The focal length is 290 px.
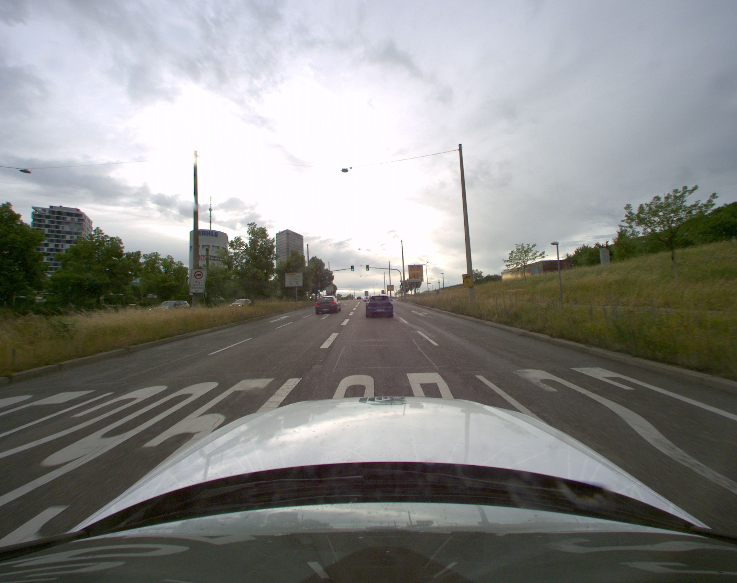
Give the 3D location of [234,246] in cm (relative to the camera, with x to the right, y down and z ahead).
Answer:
(-1223, -406, 2645)

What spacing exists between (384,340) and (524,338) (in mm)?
4304

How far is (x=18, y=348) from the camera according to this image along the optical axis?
317 inches

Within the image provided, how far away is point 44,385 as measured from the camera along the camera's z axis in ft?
20.1

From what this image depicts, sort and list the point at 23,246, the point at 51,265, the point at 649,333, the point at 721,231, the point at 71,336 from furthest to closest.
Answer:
the point at 721,231 > the point at 51,265 > the point at 23,246 > the point at 71,336 > the point at 649,333

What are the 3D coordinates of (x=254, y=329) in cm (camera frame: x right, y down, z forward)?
(-570, 188, 1455)

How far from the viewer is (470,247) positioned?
19891mm

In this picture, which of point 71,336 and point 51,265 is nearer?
point 71,336

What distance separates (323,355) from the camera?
23.6ft

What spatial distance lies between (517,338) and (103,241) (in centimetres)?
4494

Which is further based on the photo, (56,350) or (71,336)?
(71,336)

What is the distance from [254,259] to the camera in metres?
27.2

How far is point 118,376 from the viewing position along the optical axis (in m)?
6.45

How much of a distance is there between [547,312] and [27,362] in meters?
15.2

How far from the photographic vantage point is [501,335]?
9.39 metres

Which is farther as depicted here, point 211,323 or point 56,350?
point 211,323

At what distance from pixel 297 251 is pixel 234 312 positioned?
26764mm

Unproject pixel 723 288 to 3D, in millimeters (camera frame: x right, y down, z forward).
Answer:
(15302, -105, 11734)

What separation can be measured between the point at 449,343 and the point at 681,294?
1176 centimetres

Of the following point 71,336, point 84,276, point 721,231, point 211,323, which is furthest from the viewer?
point 721,231

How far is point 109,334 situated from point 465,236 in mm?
19438

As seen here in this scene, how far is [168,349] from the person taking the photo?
990 cm

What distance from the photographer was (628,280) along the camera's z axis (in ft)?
59.2
